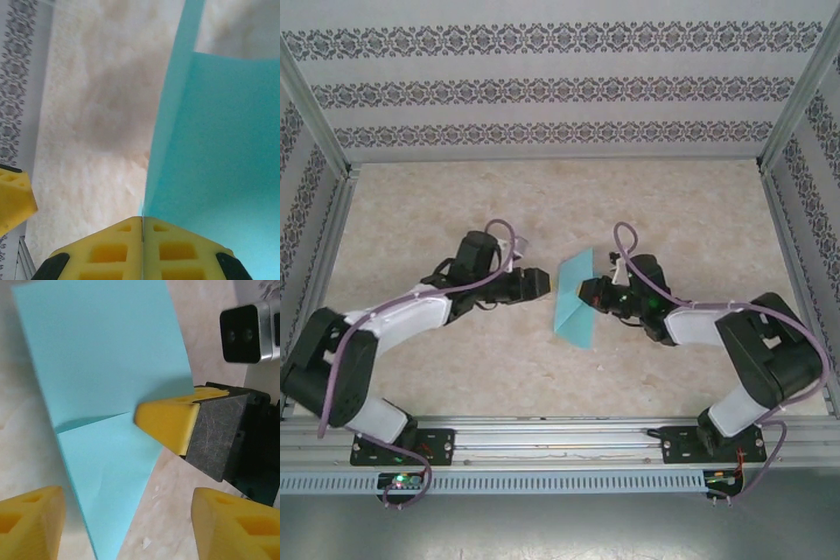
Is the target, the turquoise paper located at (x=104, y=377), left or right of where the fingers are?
left

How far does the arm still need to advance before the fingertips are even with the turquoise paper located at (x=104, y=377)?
8.6cm

